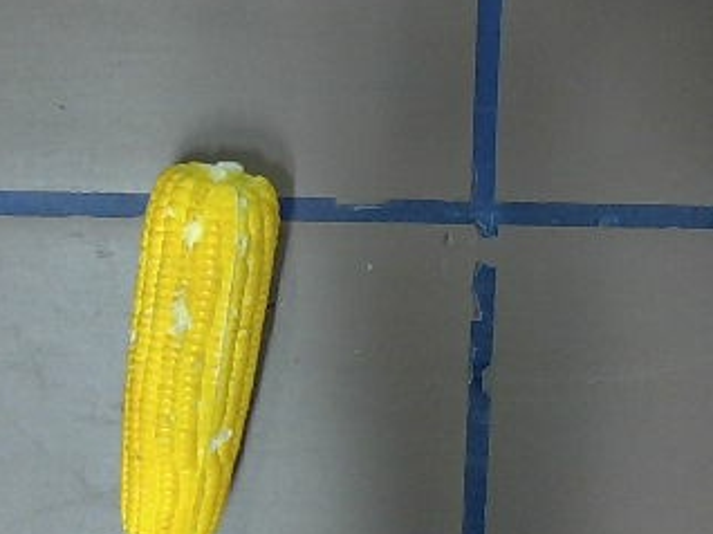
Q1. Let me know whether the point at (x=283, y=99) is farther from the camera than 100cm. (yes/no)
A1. No.

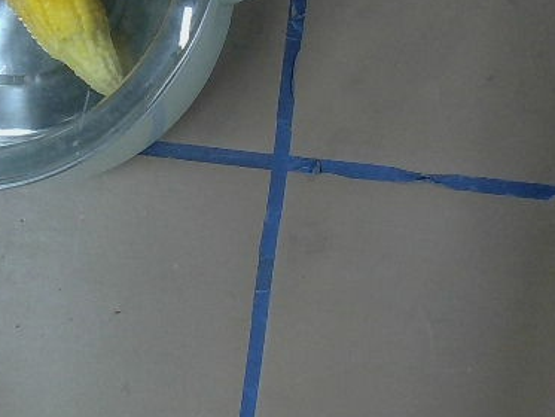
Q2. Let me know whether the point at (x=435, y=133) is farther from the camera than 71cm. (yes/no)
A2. No.

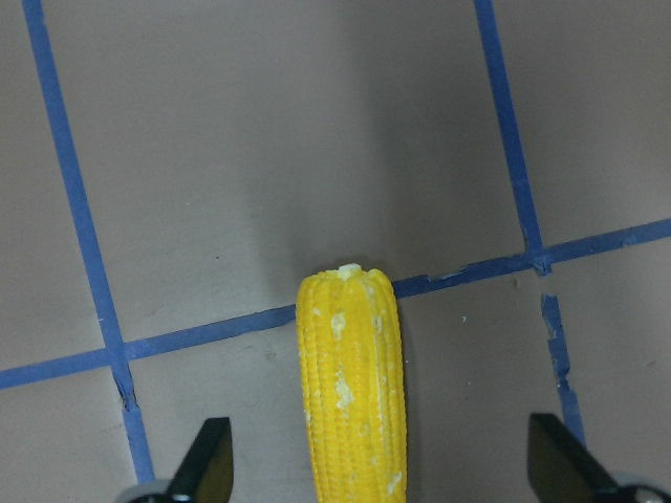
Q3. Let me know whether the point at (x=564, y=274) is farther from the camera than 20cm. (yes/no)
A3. Yes.

